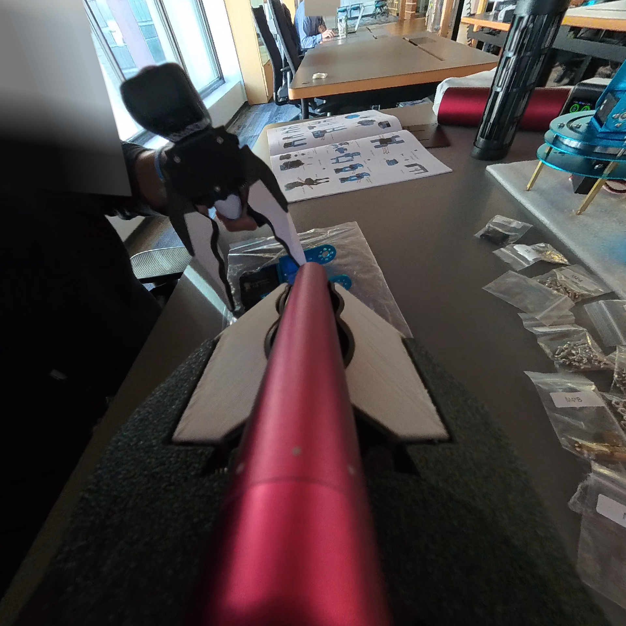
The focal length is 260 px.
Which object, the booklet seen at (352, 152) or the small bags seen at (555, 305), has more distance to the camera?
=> booklet
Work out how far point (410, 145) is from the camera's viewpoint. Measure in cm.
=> 49.9
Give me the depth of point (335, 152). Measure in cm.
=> 51.3
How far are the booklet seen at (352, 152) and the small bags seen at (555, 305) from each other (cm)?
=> 43.1
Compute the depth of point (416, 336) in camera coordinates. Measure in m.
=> 0.232
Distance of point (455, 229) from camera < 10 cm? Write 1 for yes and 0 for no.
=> 0
